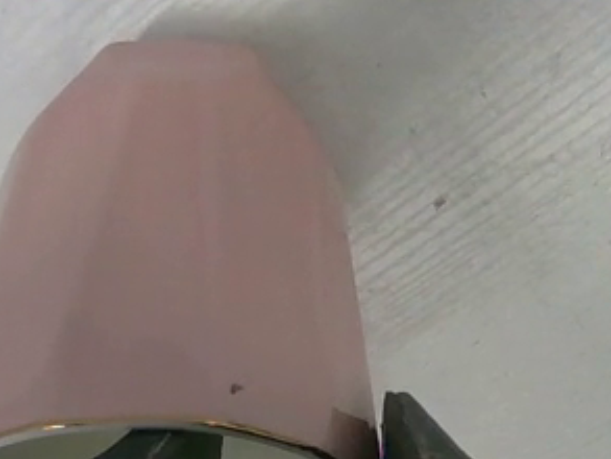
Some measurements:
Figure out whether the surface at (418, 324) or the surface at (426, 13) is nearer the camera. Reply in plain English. The surface at (426, 13).
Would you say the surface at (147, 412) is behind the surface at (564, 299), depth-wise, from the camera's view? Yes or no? no
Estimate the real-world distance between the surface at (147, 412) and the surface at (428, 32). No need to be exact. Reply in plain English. It's about 0.13 meters.
